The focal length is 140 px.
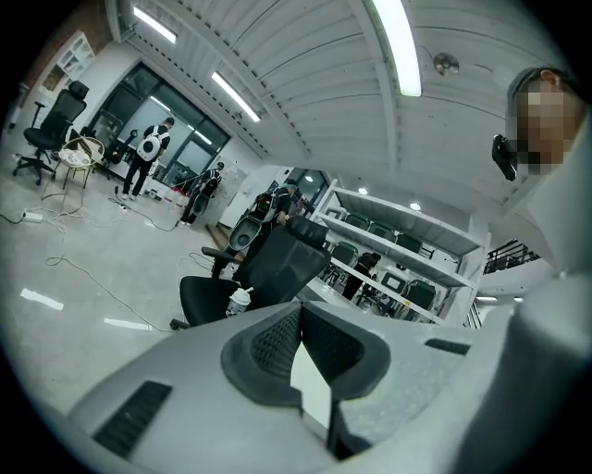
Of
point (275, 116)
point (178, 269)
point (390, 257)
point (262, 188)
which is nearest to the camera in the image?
point (178, 269)

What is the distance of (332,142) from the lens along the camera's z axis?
2290 mm

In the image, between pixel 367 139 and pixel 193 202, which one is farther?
pixel 193 202

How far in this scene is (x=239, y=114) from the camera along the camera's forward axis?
2631 millimetres

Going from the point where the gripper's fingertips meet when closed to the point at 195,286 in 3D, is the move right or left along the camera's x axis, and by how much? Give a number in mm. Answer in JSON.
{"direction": "left", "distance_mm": 579}

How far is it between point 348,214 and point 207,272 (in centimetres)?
195.8

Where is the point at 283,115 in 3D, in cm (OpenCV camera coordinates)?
(-28.0, -221.6, 214.3)

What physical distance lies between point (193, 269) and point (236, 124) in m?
3.829

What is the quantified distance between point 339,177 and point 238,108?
514.5 centimetres

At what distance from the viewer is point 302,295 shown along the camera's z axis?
2.056 metres

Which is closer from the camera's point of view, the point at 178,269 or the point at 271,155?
the point at 178,269

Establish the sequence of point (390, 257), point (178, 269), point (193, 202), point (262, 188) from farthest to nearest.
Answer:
point (262, 188), point (193, 202), point (390, 257), point (178, 269)

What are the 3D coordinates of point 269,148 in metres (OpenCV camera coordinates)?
(-0.837, -2.468, 3.644)

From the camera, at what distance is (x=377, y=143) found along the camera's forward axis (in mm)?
1749

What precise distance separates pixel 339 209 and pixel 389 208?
2.017 ft

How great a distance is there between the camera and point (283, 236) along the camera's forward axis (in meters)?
1.027

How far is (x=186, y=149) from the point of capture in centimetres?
273.7

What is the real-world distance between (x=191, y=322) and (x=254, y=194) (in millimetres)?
4117

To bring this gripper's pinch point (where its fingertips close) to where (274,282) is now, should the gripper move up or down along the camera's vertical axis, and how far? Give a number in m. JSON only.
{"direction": "down", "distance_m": 0.268}

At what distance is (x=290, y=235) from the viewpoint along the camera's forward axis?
1011 millimetres

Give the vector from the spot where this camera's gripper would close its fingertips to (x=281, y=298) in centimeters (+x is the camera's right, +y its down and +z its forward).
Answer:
(-11.1, 34.7, 69.5)

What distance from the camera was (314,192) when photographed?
22.743 ft

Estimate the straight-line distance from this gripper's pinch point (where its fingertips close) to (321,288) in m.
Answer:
1.633

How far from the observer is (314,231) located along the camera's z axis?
36.46 inches

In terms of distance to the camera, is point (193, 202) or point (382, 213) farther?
point (193, 202)

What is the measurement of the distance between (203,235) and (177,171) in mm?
2035

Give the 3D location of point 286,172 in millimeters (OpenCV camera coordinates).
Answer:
(-454, -2268, 4939)
